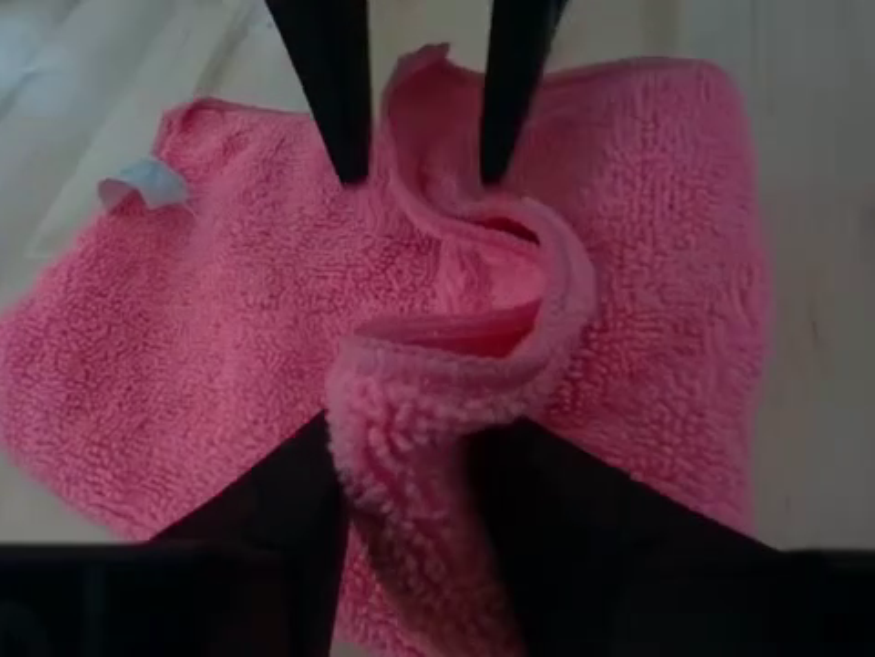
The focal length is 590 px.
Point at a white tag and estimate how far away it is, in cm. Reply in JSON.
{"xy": [141, 183], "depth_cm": 18.7}
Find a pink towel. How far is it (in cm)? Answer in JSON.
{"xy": [241, 347], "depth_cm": 16.0}
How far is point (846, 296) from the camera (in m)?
0.129
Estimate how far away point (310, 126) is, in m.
0.200
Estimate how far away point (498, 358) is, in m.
0.108
